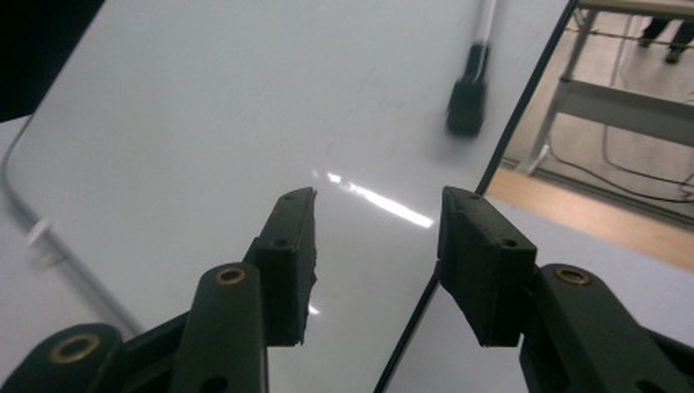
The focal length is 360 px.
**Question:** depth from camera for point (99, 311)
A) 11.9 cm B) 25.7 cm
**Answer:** B)

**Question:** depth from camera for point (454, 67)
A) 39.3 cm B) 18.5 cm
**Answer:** B)

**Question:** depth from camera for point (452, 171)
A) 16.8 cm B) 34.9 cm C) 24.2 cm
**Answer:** A)

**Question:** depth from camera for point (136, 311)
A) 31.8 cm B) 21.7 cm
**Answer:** B)

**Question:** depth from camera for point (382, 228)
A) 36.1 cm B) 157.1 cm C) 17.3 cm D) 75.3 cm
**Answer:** C)

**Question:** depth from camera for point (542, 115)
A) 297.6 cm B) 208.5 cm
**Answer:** B)

